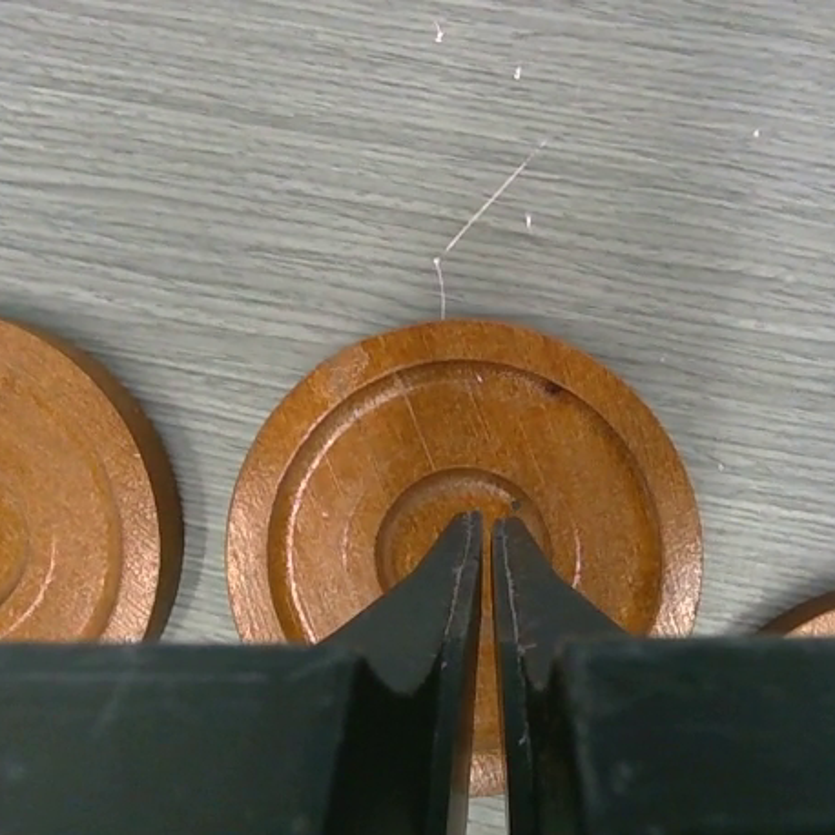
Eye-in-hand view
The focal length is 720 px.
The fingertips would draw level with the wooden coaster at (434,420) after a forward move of 2.7 cm.
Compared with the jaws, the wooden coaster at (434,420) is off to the left.
